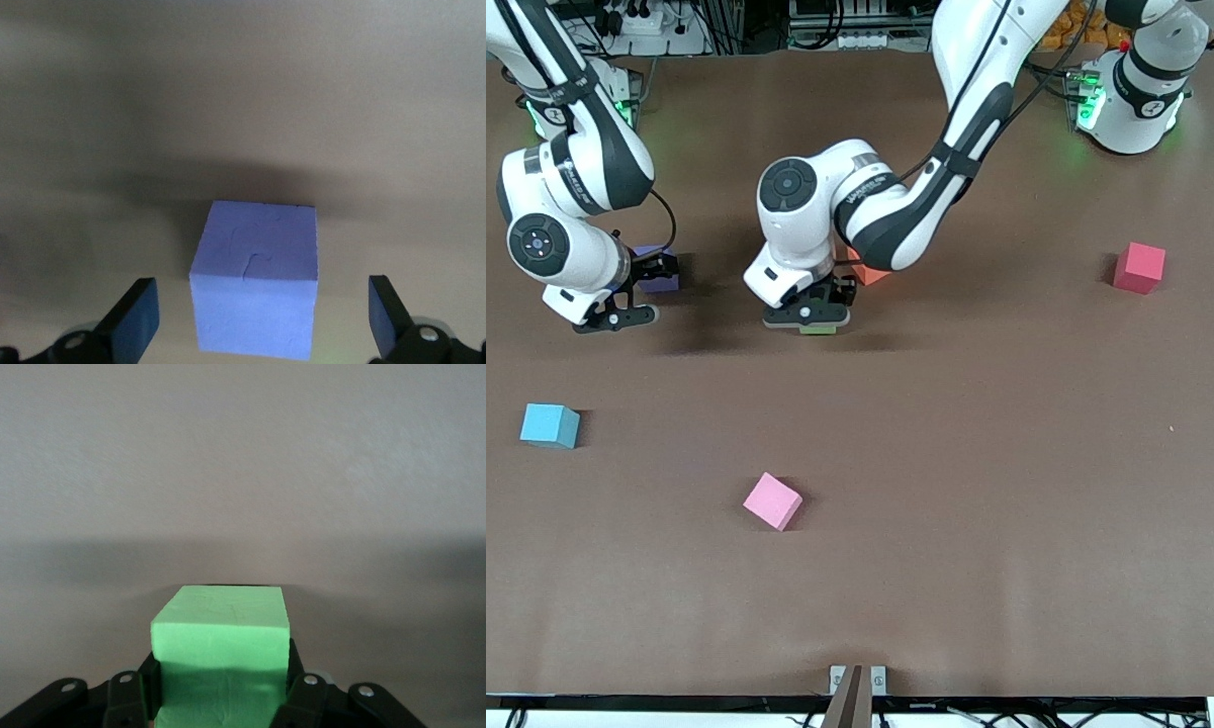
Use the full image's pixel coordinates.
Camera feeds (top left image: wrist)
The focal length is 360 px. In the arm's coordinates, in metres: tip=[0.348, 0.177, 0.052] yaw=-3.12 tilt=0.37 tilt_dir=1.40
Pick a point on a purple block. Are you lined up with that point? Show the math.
Purple block: pixel (256, 287)
Spot straight below the gripper: (267, 258)
Error right in the picture ≈ -0.004 m
Error up in the picture ≈ -0.007 m
Picture right, in the arm's axes = (cos(yaw), sin(yaw)) = (cos(-3.12), sin(-3.12)) = (-1.000, -0.022)
Picture up, in the arm's axes = (-sin(yaw), cos(yaw)) = (0.022, -1.000)
Move = error right * picture right + error up * picture up = -0.004 * (-1.000, -0.022) + (-0.007) * (0.022, -1.000) = (0.004, 0.007) m
Target = tip + move = (0.348, 0.177) + (0.004, 0.007) = (0.352, 0.184) m
Length of the move = sqrt(0.004^2 + 0.007^2) = 0.008 m
Lined up (within 0.02 m)? 0.008 < 0.02, so yes
